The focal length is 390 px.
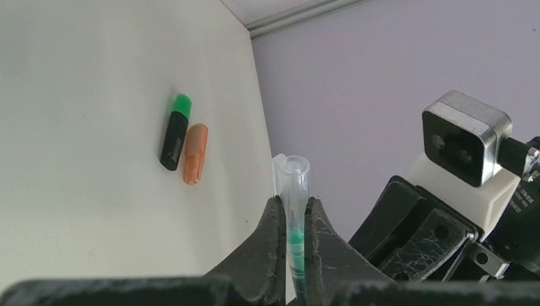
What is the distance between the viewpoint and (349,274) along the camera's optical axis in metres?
0.08

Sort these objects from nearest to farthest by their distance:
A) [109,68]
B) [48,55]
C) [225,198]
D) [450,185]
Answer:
[450,185], [48,55], [109,68], [225,198]

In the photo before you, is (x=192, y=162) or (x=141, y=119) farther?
(x=192, y=162)

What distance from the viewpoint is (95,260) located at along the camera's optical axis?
0.34 meters

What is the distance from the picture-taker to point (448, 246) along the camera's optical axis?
188 mm

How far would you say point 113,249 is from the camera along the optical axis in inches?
14.03

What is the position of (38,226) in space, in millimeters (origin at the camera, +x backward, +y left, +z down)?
(-298, 168, 54)

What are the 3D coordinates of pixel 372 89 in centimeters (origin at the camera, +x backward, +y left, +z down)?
(-81.5, -21.6, -13.5)

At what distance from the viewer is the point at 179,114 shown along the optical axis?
0.49 meters

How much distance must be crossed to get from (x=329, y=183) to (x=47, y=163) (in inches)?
23.00

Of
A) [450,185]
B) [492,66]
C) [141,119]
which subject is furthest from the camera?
[492,66]

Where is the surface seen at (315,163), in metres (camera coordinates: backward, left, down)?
(-0.836, -0.099, 0.022)

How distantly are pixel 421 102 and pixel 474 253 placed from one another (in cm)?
63.3

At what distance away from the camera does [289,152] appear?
2.818 ft

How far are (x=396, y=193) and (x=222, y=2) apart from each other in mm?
705

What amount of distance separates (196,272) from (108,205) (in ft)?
0.48

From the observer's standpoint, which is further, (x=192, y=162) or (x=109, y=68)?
(x=192, y=162)

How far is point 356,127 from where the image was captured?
32.08 inches

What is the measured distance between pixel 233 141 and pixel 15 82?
0.37 m

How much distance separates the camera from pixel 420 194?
0.22 meters

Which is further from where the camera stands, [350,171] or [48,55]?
[350,171]

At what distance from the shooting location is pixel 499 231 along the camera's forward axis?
247 mm

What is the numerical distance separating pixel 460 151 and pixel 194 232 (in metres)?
0.35
